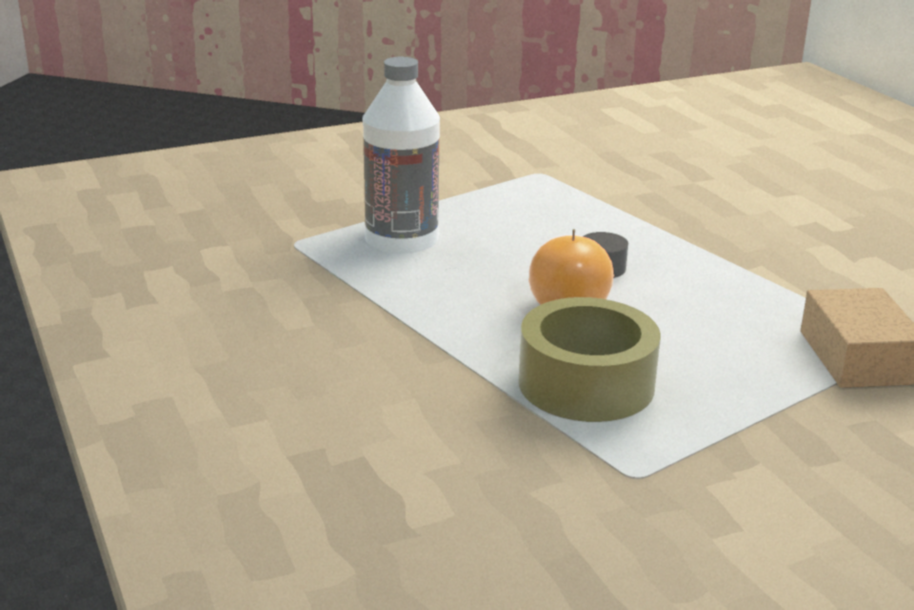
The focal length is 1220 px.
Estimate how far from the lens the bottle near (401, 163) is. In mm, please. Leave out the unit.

1094

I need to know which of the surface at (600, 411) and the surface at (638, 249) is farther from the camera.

surface at (638, 249)

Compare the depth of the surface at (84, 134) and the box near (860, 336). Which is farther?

surface at (84, 134)

